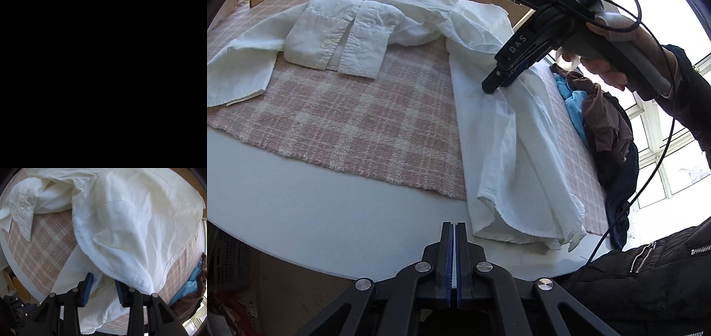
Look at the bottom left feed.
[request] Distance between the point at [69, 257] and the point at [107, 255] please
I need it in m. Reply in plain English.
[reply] From the point at [69, 257] to the point at [107, 255] it is 0.078 m.
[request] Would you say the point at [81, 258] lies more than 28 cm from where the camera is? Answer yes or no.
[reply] No.
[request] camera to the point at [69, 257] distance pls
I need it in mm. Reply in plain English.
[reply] Relative to the camera, the point at [69, 257] sits at a depth of 130 mm.
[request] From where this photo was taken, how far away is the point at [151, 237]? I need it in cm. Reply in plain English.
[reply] The z-distance from the camera to the point at [151, 237] is 12.0 cm.
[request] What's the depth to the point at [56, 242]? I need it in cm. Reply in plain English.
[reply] The estimated depth of the point at [56, 242] from the camera is 12.0 cm.
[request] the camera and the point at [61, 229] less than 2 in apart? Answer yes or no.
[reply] No.
